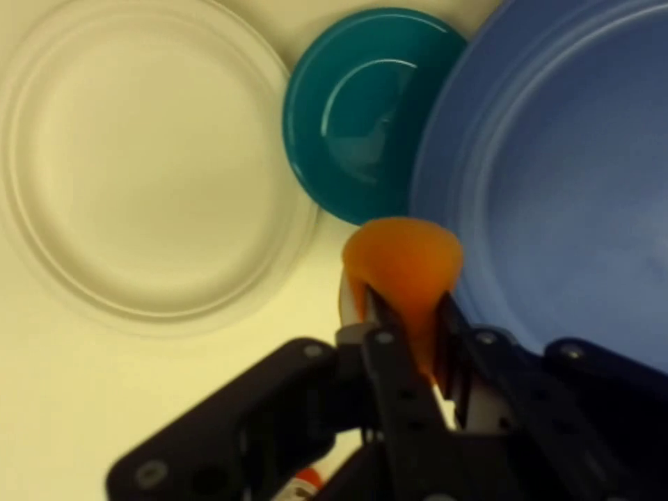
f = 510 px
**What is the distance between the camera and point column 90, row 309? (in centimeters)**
28.0 centimeters

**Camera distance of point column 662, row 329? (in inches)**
9.8 inches

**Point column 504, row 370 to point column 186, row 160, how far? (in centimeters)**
20.6 centimeters

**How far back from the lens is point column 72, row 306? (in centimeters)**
28.2 centimeters

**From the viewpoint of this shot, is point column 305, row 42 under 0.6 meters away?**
Yes

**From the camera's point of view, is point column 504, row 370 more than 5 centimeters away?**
Yes

